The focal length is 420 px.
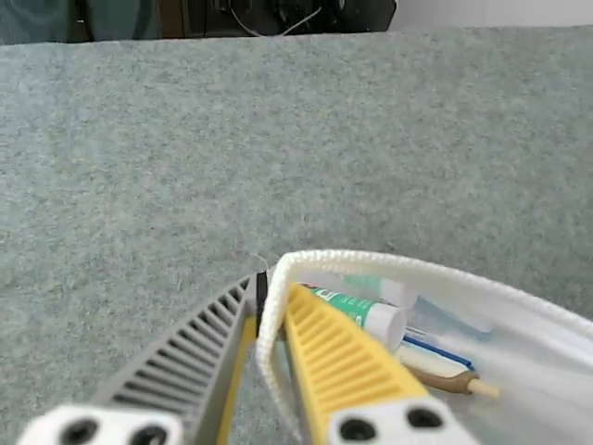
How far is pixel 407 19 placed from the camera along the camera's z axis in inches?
47.27

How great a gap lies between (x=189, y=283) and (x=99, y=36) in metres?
0.701

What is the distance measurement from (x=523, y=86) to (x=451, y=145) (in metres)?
0.175

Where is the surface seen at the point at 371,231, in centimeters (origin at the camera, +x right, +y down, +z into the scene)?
(8.4, 1.4, 41.4)

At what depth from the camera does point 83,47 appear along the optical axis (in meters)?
0.490

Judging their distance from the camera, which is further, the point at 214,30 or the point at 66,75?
the point at 214,30

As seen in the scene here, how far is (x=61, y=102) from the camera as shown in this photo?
1.454 ft

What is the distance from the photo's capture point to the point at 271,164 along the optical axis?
0.440m

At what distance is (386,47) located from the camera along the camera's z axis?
57.7 cm

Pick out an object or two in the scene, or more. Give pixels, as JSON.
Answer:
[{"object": "brown pencil-like stick", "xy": [454, 382]}, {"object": "green-and-white tube", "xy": [357, 311]}]

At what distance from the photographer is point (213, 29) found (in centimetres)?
154.1

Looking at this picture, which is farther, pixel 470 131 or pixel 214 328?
pixel 470 131

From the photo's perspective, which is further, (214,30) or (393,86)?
(214,30)

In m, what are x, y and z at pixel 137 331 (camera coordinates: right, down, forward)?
(-0.116, 0.090, 0.331)

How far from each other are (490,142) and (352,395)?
497 millimetres

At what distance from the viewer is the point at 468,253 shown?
0.417 meters

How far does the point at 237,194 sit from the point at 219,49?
218 millimetres

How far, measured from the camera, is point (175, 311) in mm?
344
